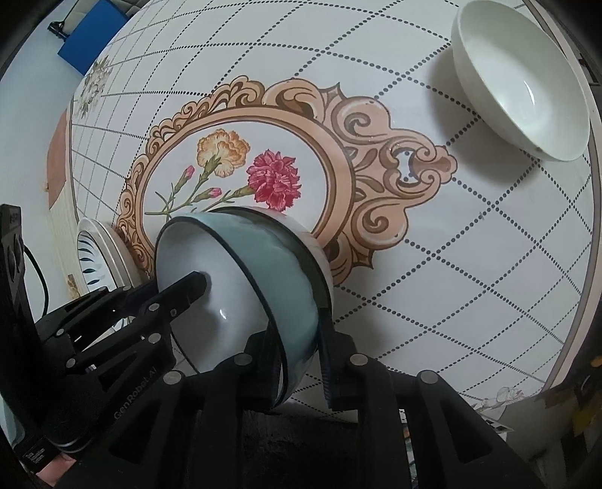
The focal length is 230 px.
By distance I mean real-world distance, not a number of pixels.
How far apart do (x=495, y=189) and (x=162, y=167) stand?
9.60 inches

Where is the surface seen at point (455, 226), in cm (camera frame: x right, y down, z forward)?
(9.0, -1.6, 11.4)

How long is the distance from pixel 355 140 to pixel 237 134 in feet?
0.249

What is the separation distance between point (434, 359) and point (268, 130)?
203 millimetres

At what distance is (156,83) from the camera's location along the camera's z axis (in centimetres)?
13.6

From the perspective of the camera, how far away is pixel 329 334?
9.3 centimetres

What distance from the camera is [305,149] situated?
126mm

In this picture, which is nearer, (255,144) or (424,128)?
(424,128)

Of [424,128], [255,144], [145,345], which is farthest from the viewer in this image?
[255,144]

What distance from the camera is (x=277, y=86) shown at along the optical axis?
0.116m

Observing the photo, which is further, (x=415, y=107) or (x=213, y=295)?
(x=213, y=295)

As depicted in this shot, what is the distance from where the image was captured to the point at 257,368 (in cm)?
7.4

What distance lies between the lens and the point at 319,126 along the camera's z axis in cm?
11.9

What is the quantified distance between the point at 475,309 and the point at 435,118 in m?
0.126

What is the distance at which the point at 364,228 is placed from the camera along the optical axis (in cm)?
13.2

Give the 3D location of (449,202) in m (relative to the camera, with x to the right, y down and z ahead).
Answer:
(0.084, -0.029, 0.111)

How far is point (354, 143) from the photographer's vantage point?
0.383ft

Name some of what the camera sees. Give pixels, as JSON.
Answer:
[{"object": "plain white bowl", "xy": [527, 82]}, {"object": "blue box", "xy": [90, 34]}]
